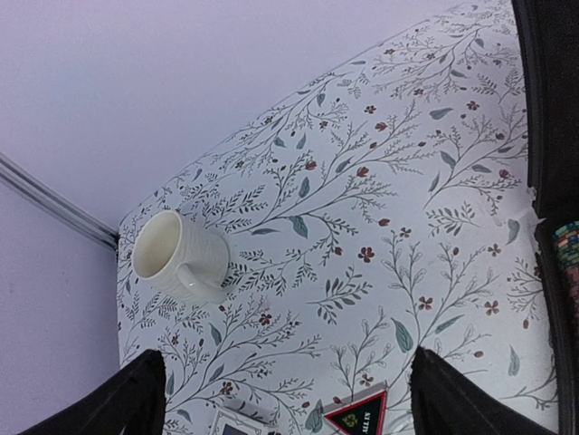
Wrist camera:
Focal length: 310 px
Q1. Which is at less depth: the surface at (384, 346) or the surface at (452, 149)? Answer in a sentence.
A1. In this photo, of the surface at (384, 346) and the surface at (452, 149), the one closer to the camera is the surface at (384, 346).

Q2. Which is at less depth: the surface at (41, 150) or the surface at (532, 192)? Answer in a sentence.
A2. In this photo, of the surface at (41, 150) and the surface at (532, 192), the one closer to the camera is the surface at (532, 192).

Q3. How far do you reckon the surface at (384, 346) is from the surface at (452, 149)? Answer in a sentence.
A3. The straight-line distance between the surface at (384, 346) and the surface at (452, 149) is 22.7 centimetres.

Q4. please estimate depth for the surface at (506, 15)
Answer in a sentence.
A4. From where the picture was taken, the surface at (506, 15) is about 37.0 centimetres away.

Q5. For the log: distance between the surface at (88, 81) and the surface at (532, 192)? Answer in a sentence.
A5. Between the surface at (88, 81) and the surface at (532, 192), the distance is 56.3 centimetres.

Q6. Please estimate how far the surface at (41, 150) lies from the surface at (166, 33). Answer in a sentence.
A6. In the real scene, the surface at (41, 150) and the surface at (166, 33) are separated by 29.4 centimetres, point to point.

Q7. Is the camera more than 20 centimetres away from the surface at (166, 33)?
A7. Yep.

